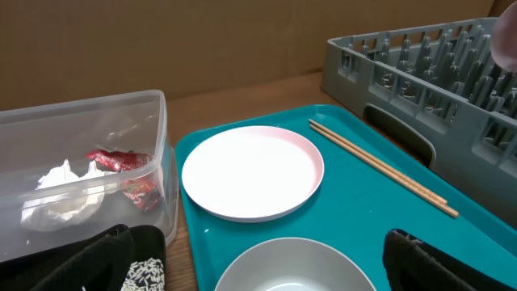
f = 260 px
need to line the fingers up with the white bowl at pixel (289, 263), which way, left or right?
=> Right.
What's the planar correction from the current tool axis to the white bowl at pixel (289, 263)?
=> Right 27 millimetres; down 121 millimetres.
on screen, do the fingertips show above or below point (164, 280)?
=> Above.
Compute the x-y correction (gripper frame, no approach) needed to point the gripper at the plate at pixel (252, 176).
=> Left 9 millimetres; down 121 millimetres.
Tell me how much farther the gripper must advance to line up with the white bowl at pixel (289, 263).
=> 90 millimetres.
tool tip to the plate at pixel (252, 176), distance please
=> 261 millimetres.
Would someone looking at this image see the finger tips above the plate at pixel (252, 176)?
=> No.
